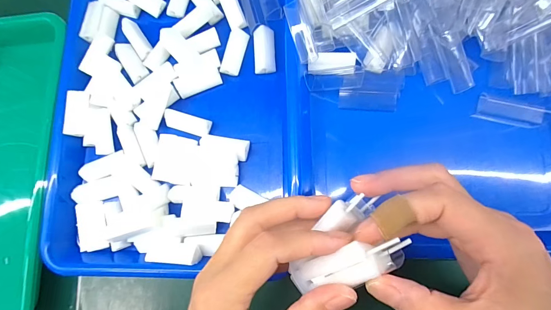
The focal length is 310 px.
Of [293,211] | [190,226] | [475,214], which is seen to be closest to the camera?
[475,214]

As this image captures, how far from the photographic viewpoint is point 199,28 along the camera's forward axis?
12.86 inches

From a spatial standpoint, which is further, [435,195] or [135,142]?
[135,142]

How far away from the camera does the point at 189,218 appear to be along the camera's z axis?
28.2 cm

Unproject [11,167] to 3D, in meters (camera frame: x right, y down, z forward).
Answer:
(-0.285, 0.013, 0.337)

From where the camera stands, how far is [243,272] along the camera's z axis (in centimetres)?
16.1

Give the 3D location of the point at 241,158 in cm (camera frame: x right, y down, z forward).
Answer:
(-3.2, 0.3, 29.7)

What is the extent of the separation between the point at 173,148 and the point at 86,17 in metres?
0.187

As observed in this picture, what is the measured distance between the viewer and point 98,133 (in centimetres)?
32.3

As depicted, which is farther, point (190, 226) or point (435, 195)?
point (190, 226)

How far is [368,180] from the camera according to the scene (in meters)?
0.198

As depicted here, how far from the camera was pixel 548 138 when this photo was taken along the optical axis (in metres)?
0.269

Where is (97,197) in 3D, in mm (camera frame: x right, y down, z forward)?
(-176, 42, 308)

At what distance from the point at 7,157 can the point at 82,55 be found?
0.137m

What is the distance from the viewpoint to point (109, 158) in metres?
0.319

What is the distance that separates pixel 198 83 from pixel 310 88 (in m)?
0.115

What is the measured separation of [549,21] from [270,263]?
288mm

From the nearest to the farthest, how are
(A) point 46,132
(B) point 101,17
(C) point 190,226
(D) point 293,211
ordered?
(D) point 293,211 → (C) point 190,226 → (A) point 46,132 → (B) point 101,17

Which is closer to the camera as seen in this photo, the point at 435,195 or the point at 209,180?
the point at 435,195

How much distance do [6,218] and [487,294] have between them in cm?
42.9

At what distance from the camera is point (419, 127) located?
0.940 ft

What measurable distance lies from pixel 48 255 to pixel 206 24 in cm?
27.3

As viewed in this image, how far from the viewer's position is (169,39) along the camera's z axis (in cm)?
31.4
